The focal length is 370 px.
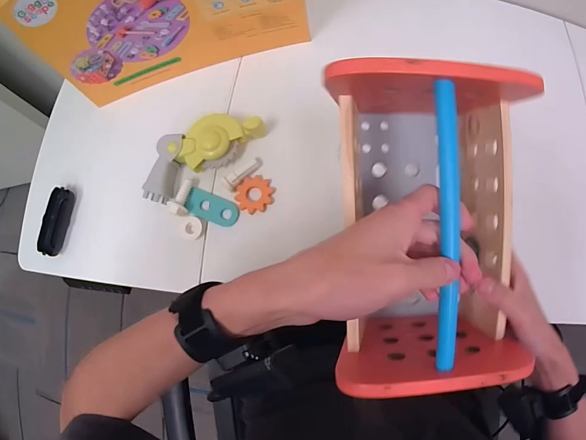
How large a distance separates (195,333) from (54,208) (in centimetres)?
49.0

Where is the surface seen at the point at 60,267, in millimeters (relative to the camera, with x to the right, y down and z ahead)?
(-405, 68, 546)

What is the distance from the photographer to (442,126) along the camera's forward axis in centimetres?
24.6

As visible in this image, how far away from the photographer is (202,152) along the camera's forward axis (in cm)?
50.9

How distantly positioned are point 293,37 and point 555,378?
603 mm

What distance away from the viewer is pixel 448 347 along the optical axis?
0.847 feet

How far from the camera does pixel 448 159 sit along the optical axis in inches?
9.68

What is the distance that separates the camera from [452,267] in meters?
0.240

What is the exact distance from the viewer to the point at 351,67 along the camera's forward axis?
23.9cm

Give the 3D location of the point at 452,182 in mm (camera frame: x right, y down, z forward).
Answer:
(113, -29, 247)

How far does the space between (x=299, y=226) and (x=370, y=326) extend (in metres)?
0.184

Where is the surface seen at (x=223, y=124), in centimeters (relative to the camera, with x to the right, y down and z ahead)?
(-9.9, -13.4, 50.4)

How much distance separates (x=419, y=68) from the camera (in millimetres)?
225

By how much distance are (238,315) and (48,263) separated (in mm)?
520

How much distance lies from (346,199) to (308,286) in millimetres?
109

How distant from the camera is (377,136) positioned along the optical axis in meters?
0.382

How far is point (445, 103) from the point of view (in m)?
0.243

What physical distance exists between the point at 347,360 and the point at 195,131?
0.374 metres
